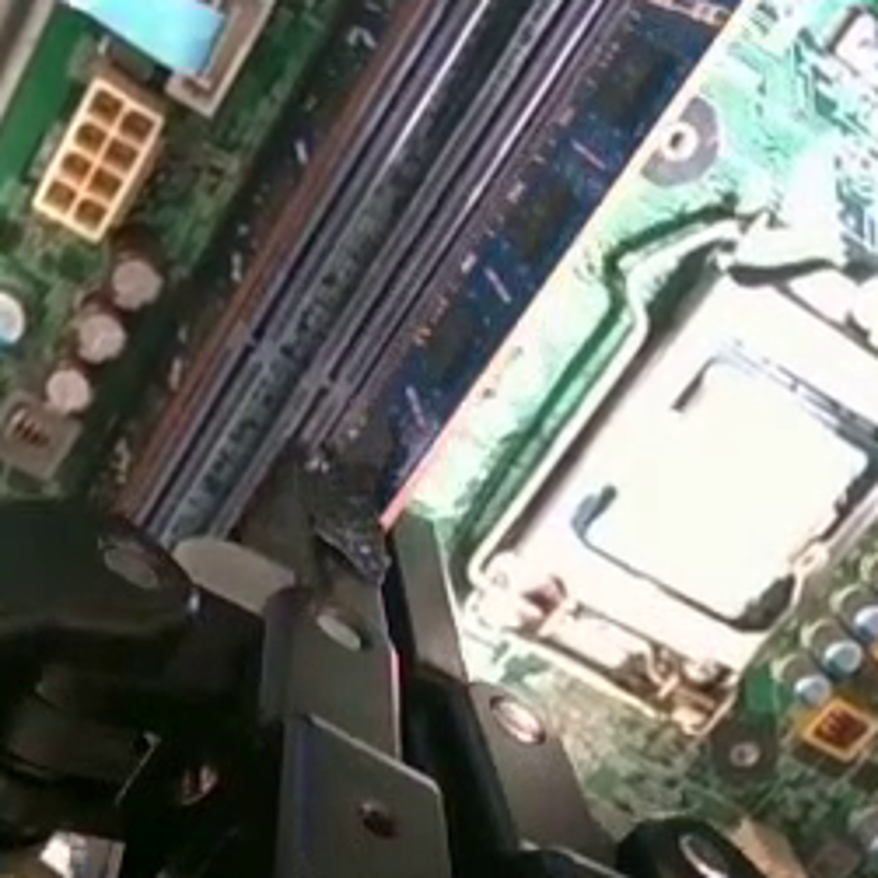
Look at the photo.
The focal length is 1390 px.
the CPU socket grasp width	6.6 cm
